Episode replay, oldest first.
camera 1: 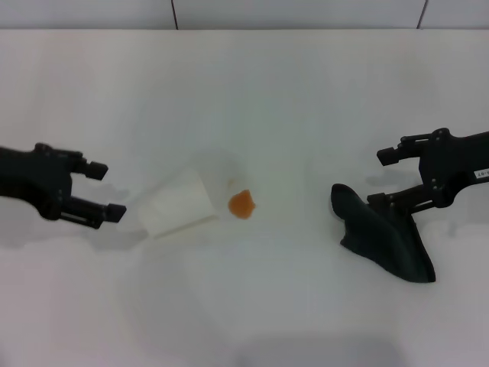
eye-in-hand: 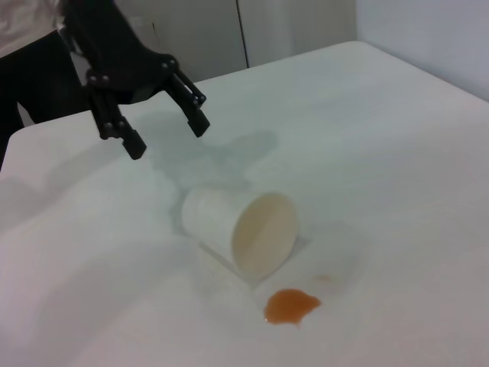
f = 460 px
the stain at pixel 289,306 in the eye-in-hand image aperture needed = 4.1 centimetres
